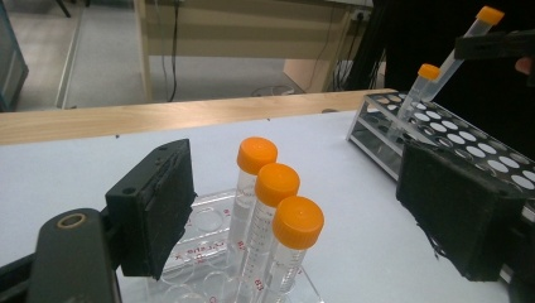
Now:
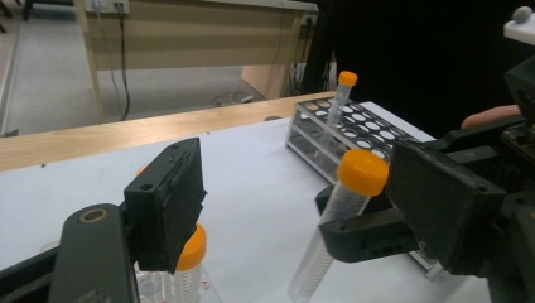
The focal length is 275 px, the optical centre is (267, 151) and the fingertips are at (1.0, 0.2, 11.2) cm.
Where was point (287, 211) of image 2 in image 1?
[352, 205]
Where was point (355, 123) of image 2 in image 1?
[430, 120]
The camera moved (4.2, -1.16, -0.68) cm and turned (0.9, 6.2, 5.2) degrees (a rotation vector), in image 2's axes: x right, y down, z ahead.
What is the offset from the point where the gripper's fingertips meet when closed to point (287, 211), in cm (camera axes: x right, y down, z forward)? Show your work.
Same point in image 1: (352, 205)
Lens distortion: small
Corrected for the turn = (352, 205) rotated by (-0.9, -6.2, -5.2) degrees = (325, 202)
Parallax in x = 325 - 287 = 38 px
Pixels from centre = 325 - 267 = 58 px
Depth = (focal length * move right - pixels from centre * move ahead) / parallax = (275 * 4.2 - 58 * (-0.68)) / 38 = (1155 - (-39.44)) / 38 = 1194.44 / 38 = 31.4 cm
Right of the camera = (x - centre x) * depth / focal length = (287 - 267) * 31.4 / 275 = 2.3 cm
Down from the camera = (y - centre y) * depth / focal length = (211 - 151) * 31.4 / 275 = 6.9 cm
From the fingertips = (right, down, depth) - fingertips = (2.3, 6.9, 31.4) - (1.0, 0.2, 11.2) = (1.3, 6.7, 20.2) cm
Is that point where the fingertips would close? no
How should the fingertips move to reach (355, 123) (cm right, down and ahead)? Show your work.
Same point in image 1: (430, 120)
Lens distortion: small
Corrected for the turn = (430, 120) rotated by (-0.9, -6.2, -5.2) degrees = (389, 113)
Parallax in x = 389 - 355 = 34 px
Pixels from centre = 389 - 267 = 122 px
Depth = (focal length * move right - pixels from centre * move ahead) / parallax = (275 * 4.2 - 122 * (-0.68)) / 34 = (1155 - (-82.96)) / 34 = 1237.96 / 34 = 36.4 cm
Right of the camera = (x - centre x) * depth / focal length = (355 - 267) * 36.4 / 275 = 11.6 cm
Down from the camera = (y - centre y) * depth / focal length = (123 - 151) * 36.4 / 275 = -3.7 cm
From the fingertips = (right, down, depth) - fingertips = (11.6, -3.7, 36.4) - (1.0, 0.2, 11.2) = (10.6, -3.9, 25.2) cm
Is that point where the fingertips would close? no
